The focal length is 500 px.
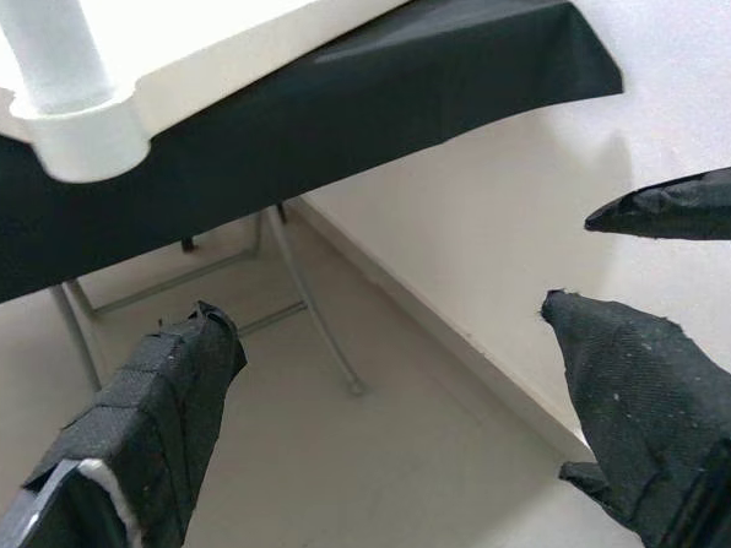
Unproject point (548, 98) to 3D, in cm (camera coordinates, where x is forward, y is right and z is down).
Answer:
(57.5, 21.0, -20.0)

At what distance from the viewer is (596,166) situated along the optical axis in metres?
0.615

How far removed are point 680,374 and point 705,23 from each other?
1.768 feet

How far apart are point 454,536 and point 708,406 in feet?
2.916

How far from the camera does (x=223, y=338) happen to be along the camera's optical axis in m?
0.098

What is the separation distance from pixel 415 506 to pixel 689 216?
2.758 feet

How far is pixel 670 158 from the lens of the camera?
54.0 centimetres

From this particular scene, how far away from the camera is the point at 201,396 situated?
8.5 centimetres

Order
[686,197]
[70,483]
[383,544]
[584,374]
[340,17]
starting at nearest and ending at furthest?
[70,483], [584,374], [686,197], [340,17], [383,544]

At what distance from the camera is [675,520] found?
67 millimetres

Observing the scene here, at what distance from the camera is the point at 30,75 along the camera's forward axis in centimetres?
25.1

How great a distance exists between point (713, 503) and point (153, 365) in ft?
0.253

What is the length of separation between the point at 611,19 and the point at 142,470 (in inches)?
24.72

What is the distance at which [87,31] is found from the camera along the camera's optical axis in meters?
0.245

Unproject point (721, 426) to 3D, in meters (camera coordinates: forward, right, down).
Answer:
(0.061, 0.043, 0.019)

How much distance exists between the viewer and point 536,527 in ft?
2.784

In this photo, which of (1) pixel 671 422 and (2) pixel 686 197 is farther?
(2) pixel 686 197

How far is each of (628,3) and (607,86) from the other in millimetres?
81

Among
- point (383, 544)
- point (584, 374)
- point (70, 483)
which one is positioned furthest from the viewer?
point (383, 544)

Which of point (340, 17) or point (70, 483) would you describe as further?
point (340, 17)

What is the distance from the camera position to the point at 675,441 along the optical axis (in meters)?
0.067

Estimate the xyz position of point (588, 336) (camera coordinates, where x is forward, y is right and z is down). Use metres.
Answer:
(0.090, 0.040, 0.011)

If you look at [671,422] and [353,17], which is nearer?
[671,422]
